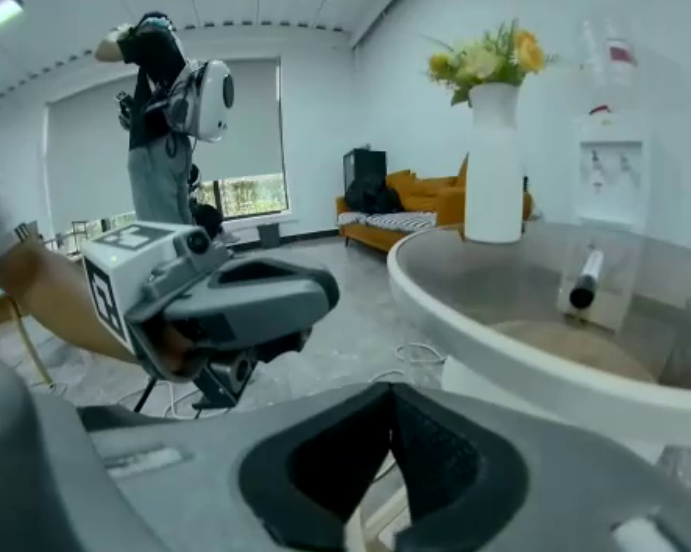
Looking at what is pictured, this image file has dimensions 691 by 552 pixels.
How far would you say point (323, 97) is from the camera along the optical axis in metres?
2.738

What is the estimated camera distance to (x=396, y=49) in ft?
5.979

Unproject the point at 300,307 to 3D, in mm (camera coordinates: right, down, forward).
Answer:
(-25, 18, 131)

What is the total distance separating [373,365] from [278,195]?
292.8 cm

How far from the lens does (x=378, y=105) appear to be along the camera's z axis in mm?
2408

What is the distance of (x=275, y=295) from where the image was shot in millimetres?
130

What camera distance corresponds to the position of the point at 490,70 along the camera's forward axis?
0.701ft

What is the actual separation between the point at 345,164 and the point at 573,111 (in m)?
2.401

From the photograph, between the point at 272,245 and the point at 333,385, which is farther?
the point at 272,245

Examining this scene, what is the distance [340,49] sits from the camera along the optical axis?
2.530 metres

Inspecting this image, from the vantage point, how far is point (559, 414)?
3.03 inches

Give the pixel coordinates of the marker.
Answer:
[584, 281]

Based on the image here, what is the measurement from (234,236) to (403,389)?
9.679 feet

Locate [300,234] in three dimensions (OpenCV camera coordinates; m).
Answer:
(-0.623, -0.556, 3.214)

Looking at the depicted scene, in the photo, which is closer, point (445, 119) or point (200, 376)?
point (200, 376)

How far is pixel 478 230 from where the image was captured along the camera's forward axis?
32.4cm

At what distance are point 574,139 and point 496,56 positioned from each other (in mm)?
784

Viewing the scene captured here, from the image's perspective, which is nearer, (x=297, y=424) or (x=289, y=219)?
(x=297, y=424)
